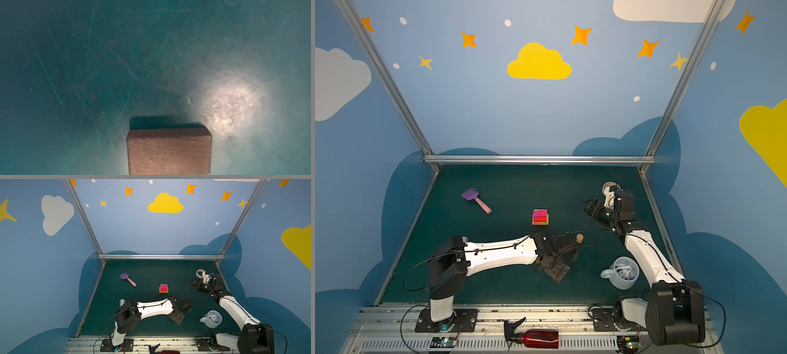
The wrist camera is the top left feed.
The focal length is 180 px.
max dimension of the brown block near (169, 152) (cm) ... 5.9
